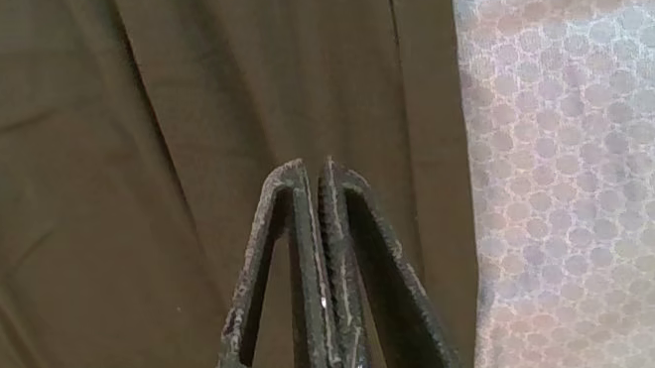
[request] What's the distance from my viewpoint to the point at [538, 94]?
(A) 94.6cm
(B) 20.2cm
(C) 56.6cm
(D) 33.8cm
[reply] B
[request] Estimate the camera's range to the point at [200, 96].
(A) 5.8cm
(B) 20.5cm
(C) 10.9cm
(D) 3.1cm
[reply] B
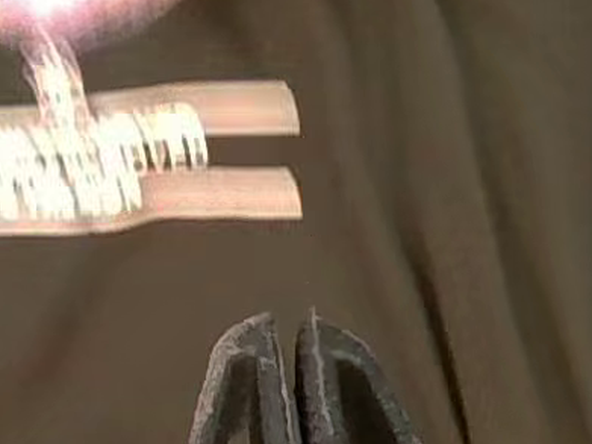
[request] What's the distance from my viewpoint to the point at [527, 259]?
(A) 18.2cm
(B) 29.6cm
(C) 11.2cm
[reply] B
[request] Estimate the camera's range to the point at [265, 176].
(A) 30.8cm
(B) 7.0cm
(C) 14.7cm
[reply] A
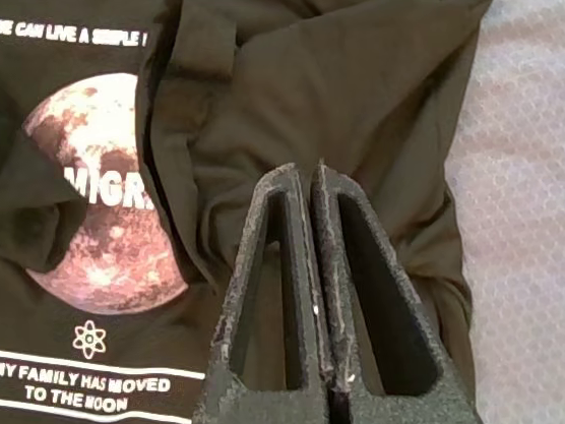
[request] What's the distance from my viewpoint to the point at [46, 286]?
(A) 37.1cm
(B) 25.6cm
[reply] A
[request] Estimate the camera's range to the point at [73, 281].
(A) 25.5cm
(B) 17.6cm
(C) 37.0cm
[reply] C
